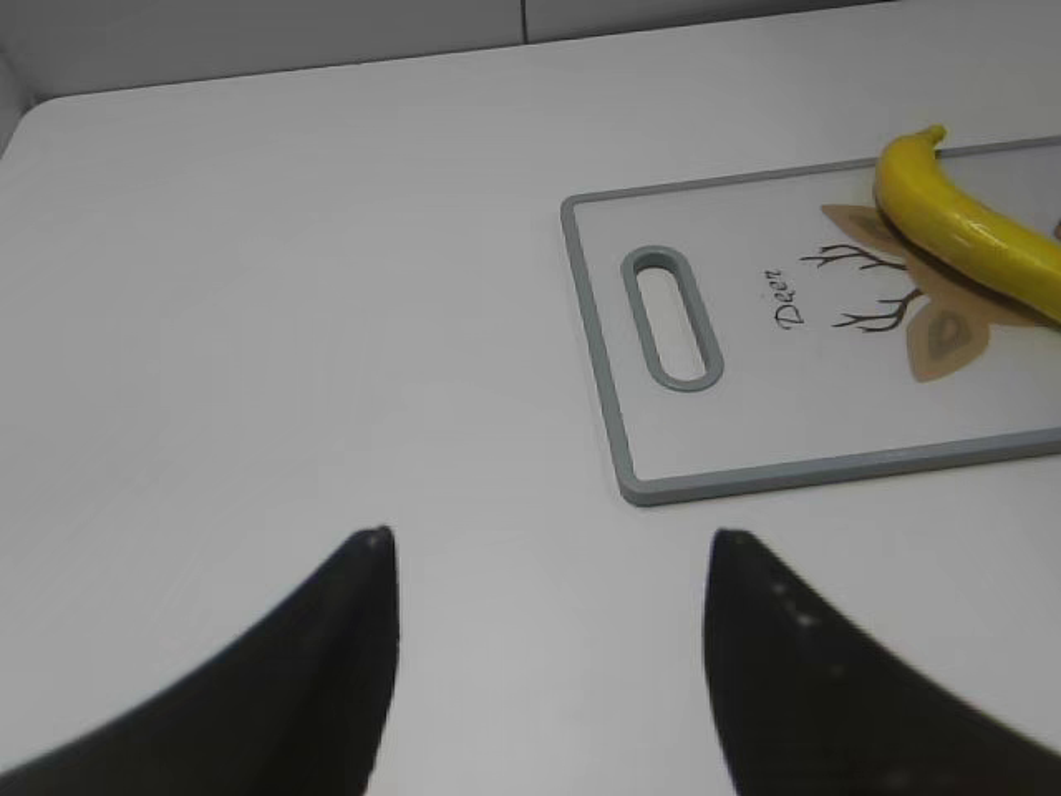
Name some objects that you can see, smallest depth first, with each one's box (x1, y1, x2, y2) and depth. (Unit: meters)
yellow banana: [875, 126, 1061, 322]; 0.420 m
white cutting board: [562, 139, 1061, 504]; 0.425 m

